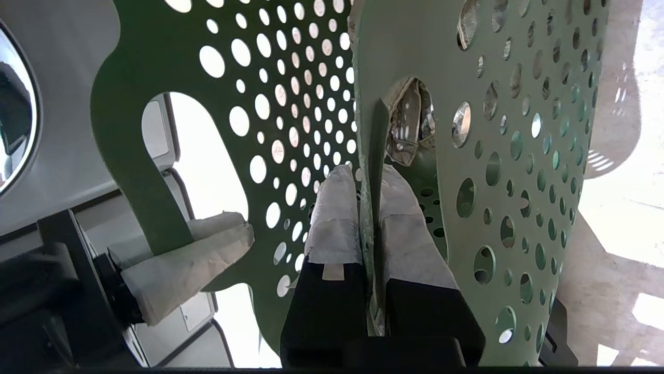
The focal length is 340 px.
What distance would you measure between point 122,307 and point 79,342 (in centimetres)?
2.1

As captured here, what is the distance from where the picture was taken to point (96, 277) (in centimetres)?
15.1

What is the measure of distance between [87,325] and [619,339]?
2.365 ft

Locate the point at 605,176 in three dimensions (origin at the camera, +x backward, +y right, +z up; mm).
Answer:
(-451, 370, 16)

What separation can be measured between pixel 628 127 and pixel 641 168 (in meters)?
0.057

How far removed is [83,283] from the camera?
0.147 m

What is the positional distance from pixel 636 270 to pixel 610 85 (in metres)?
0.274

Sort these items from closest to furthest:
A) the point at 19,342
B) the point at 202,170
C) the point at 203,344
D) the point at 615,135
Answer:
the point at 19,342 < the point at 615,135 < the point at 202,170 < the point at 203,344

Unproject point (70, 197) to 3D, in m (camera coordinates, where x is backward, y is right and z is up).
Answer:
(-0.862, -0.686, -0.023)

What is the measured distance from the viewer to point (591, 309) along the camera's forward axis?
1.791 ft

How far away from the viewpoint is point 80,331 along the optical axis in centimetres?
14.0

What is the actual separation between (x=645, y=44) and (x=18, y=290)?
578 millimetres

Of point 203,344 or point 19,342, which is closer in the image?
point 19,342

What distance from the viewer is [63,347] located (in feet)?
0.453

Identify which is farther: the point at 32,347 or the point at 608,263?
the point at 608,263

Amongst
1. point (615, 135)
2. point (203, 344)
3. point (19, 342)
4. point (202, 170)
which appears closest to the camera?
point (19, 342)

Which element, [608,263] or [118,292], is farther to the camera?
[608,263]

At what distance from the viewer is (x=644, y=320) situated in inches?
19.89

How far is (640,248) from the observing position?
18.27 inches

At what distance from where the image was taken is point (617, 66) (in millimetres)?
396

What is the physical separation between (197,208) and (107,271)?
42.57 inches

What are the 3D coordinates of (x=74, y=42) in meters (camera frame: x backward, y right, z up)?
(-1.061, -0.832, 0.466)

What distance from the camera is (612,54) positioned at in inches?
15.55
